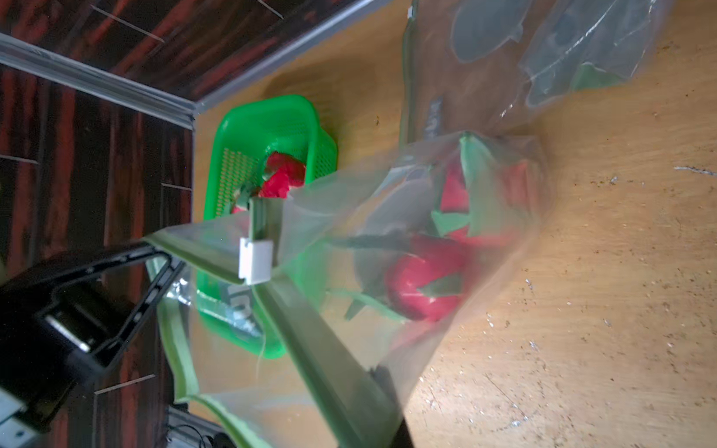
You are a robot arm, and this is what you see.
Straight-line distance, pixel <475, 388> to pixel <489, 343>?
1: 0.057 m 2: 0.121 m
1
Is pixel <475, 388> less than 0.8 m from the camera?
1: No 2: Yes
2
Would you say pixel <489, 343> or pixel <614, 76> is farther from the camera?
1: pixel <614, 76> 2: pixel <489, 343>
2
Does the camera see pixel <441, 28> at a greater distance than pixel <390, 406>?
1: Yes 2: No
1
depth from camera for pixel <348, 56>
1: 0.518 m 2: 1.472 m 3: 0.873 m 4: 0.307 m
1
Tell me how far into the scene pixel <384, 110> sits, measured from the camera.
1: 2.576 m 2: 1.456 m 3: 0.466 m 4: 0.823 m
3
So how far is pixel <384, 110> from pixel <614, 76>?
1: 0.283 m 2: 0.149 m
1
